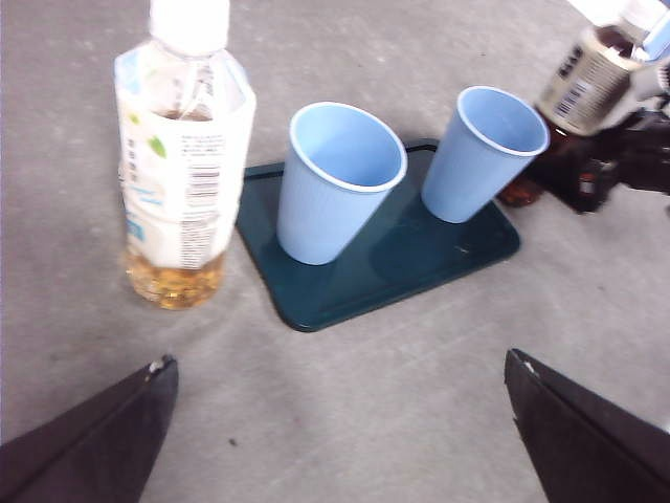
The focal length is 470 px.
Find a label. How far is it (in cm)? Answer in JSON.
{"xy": [592, 79], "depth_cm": 39.5}
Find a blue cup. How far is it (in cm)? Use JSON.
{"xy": [494, 147], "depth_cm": 37.6}
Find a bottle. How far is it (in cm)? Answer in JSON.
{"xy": [184, 94], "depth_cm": 21.0}
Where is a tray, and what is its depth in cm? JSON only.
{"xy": [405, 252], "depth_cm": 42.4}
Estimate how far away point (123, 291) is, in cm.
33.0
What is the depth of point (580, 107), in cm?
41.3
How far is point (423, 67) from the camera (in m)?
0.615
